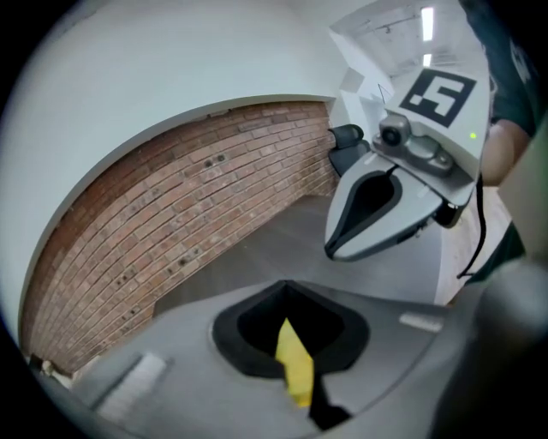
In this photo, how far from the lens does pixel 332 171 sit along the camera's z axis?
111.6cm

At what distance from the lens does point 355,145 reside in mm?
829

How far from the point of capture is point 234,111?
57.9cm

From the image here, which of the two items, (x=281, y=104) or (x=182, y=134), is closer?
(x=182, y=134)

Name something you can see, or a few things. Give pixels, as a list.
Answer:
- yellow strip [295, 364]

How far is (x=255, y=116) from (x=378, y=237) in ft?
2.853

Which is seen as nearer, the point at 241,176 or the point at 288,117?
the point at 241,176

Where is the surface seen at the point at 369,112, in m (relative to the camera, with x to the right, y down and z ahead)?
(1.345, -1.561, 1.363)

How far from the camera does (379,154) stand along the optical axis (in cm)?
9.5

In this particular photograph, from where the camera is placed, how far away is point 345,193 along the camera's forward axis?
12.4 centimetres

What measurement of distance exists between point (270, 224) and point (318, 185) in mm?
554

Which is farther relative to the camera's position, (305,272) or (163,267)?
(163,267)

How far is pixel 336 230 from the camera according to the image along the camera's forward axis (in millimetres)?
116

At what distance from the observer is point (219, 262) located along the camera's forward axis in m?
0.616

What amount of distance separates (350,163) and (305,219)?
561 mm

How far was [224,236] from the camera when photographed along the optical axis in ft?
2.266

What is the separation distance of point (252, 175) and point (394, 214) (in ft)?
2.388

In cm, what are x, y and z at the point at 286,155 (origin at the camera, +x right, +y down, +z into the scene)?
(5.1, -41.9, 82.1)
